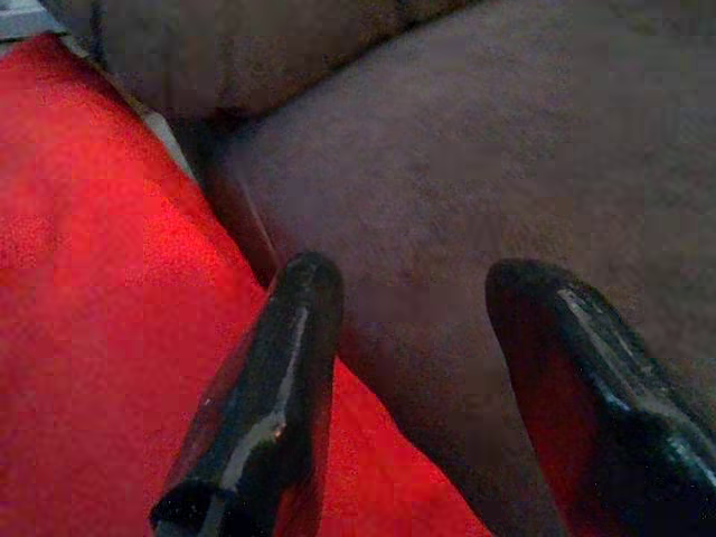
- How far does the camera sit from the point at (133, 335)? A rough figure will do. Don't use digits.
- fourteen centimetres
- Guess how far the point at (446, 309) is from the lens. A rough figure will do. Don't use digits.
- seventeen centimetres
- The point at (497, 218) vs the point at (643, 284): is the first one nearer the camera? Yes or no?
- no
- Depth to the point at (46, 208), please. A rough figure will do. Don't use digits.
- seventeen centimetres
